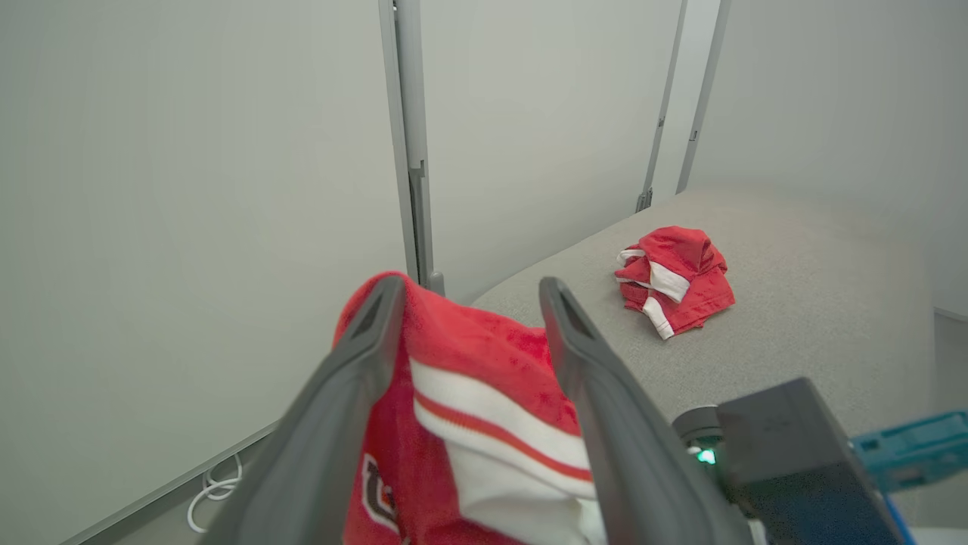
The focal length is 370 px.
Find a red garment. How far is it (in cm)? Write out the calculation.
Position in the image: (670, 275)
Edges: (645, 237), (702, 325)
Apparent size = sqrt((702 - 645)^2 + (325 - 237)^2) = 105 px
Actual size: about 13.3 cm
Depth = focal length * actual size / apparent size = 370 * 13.3 / 105 = 46.9 cm
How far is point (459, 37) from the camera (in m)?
0.672
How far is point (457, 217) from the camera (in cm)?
83.7
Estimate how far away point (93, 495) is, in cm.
50.1
